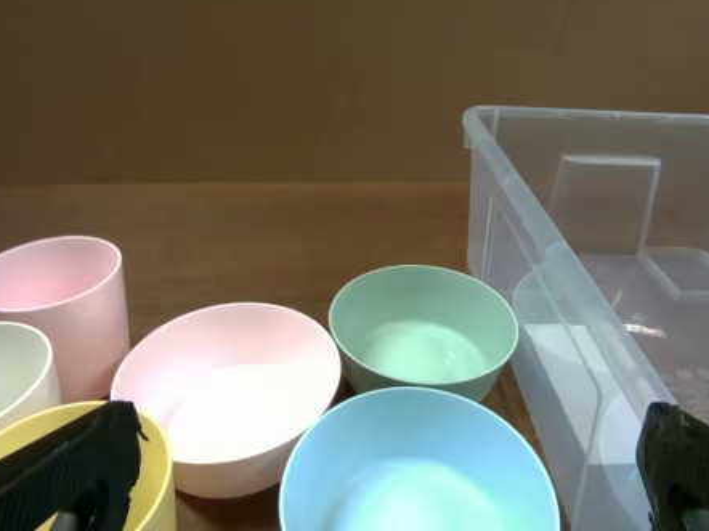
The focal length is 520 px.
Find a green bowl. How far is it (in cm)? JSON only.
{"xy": [425, 331], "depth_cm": 38.2}
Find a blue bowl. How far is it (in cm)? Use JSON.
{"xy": [411, 461], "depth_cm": 27.8}
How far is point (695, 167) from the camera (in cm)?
47.1
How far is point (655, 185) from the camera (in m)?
0.469
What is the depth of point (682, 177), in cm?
47.5
